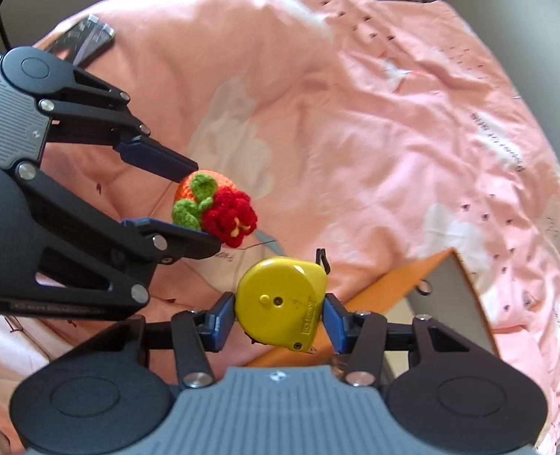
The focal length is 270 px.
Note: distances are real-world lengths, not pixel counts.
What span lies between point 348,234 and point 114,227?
26.3cm

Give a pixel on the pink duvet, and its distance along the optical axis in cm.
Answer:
(358, 115), 35.3 cm

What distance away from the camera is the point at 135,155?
132 millimetres

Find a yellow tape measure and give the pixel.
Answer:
(281, 303)

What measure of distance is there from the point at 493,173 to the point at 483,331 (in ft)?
1.322

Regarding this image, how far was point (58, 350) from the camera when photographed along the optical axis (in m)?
0.151

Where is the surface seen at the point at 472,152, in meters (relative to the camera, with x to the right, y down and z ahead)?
(0.395, -0.156, 0.454)

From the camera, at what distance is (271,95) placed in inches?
11.97

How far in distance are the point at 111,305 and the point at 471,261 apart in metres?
0.447

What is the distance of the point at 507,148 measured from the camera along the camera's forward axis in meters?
0.462

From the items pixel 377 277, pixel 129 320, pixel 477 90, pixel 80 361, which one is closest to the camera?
pixel 80 361

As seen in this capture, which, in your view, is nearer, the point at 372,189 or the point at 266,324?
the point at 266,324

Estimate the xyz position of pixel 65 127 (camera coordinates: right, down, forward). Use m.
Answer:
(-0.098, -0.047, 0.092)

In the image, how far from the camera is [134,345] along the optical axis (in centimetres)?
6.6

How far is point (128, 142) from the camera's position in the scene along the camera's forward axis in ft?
0.407

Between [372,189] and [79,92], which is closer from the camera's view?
[79,92]

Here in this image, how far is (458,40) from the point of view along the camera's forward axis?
2.104 feet

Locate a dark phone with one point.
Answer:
[85,39]

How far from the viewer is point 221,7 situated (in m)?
0.218

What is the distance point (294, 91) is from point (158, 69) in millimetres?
183
